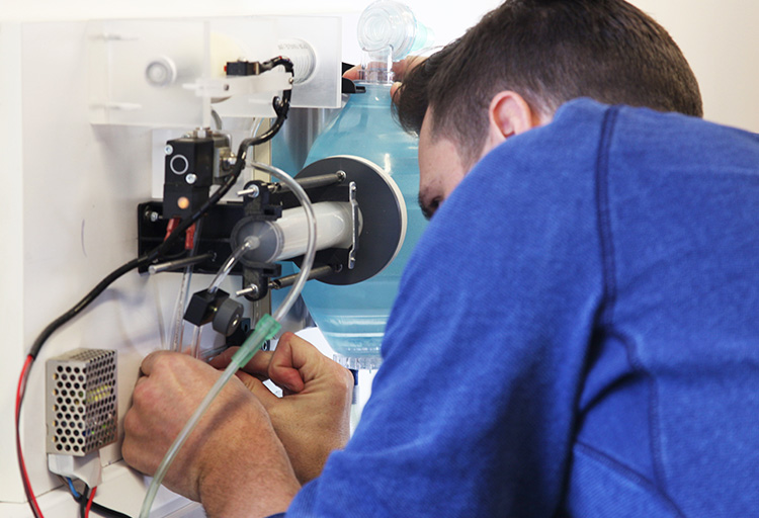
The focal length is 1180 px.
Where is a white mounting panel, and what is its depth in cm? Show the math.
Location: (193, 57)
Endpoints: (88, 77), (339, 53)
Size in pixels = sqrt((339 - 88)**2 + (77 - 53)**2) = 252 px
Actual size ~ 17.4 cm
Depth = focal length * actual size / size in pixels = 1180 * 17.4 / 252 = 81.5 cm
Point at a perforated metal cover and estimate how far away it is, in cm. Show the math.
Location: (81, 402)
Endpoints: (75, 454), (87, 349)
Size in pixels = sqrt((87 - 75)**2 + (454 - 349)**2) = 106 px
Actual size ~ 7.2 cm
Depth = focal length * actual size / size in pixels = 1180 * 7.2 / 106 = 80.2 cm
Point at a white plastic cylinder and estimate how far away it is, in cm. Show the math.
Location: (297, 234)
Endpoints: (240, 240), (359, 217)
Size in pixels = sqrt((359 - 240)**2 + (240 - 217)**2) = 121 px
Actual size ~ 8.9 cm
Depth = focal length * actual size / size in pixels = 1180 * 8.9 / 121 = 86.8 cm
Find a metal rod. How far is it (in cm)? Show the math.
Location: (180, 263)
Endpoints: (148, 270), (216, 255)
Size in pixels = sqrt((216 - 148)**2 + (270 - 255)**2) = 70 px
Actual size ~ 5.0 cm
Depth = focal length * actual size / size in pixels = 1180 * 5.0 / 70 = 84.3 cm
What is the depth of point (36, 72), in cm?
76.6
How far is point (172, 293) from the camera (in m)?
0.918
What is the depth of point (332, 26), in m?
0.958
